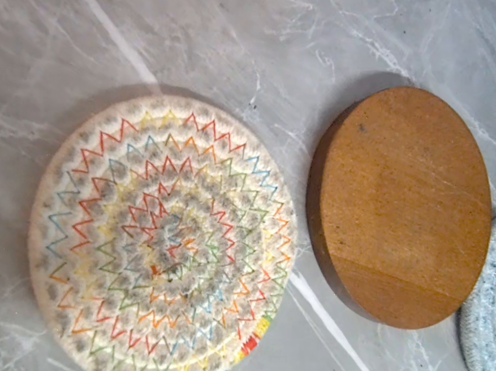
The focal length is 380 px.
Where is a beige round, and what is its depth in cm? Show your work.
Position in the image: (163, 244)
Edge pixels: (27, 238), (293, 249)
Size in the image = sqrt((293 - 27)^2 + (249 - 238)^2) = 266 px
Actual size ≈ 10.3 cm
Depth = focal length * actual size / size in the image = 380 * 10.3 / 266 = 14.7 cm
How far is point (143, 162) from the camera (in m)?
0.141
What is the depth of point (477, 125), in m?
0.216
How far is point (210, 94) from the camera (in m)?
0.159
